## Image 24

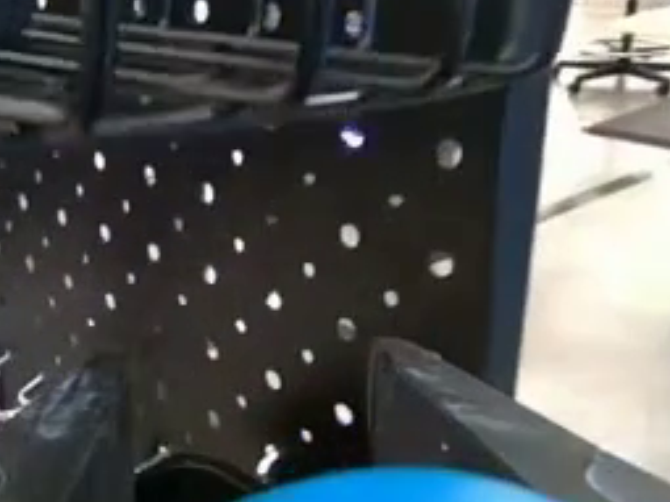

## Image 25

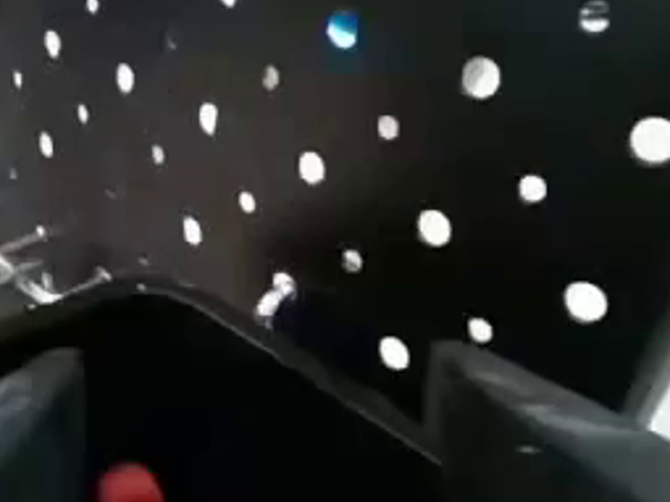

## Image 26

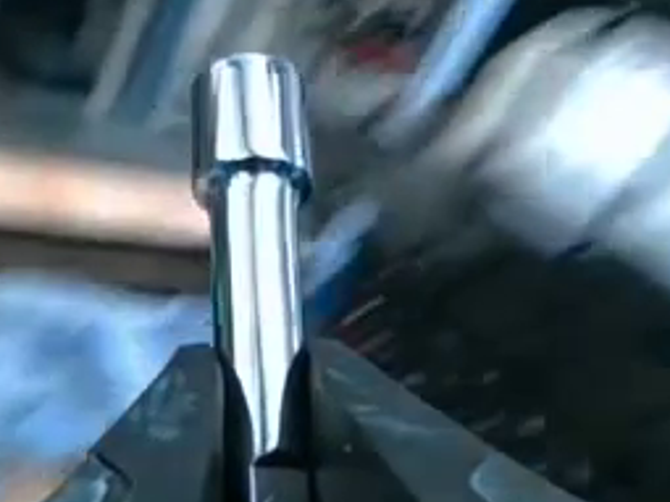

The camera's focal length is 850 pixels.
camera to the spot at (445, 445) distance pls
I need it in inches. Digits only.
3.2
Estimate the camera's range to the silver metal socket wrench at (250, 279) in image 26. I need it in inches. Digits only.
4.1
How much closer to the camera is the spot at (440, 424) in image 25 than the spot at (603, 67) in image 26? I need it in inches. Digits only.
9.3
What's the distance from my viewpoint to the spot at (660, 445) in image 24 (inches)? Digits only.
72.3
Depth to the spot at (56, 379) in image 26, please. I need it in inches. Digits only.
20.5
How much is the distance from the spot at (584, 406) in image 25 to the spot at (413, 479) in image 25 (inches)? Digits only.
2.2
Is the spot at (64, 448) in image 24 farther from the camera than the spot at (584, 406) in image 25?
No
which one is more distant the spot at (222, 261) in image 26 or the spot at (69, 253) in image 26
spot at (69, 253) in image 26
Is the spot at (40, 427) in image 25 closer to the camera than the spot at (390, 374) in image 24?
Yes
